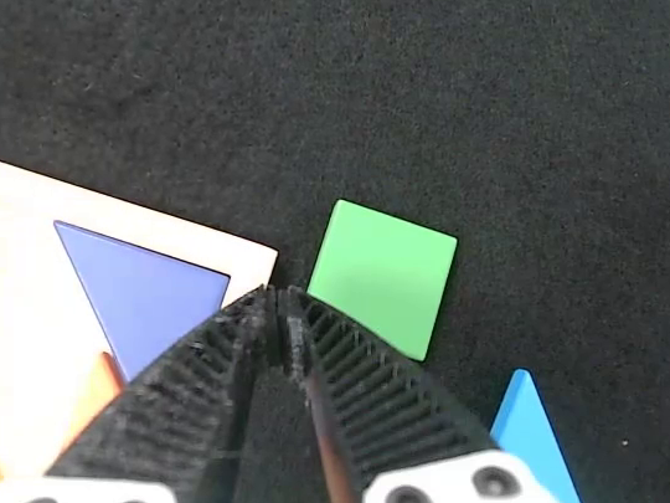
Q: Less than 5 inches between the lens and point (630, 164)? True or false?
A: false
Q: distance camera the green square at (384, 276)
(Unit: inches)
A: 6.1 inches
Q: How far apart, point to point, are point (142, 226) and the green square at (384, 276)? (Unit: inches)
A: 2.6 inches
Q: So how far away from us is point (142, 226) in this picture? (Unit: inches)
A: 6.0 inches
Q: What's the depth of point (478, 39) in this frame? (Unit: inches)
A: 6.9 inches
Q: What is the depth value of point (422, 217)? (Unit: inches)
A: 6.5 inches
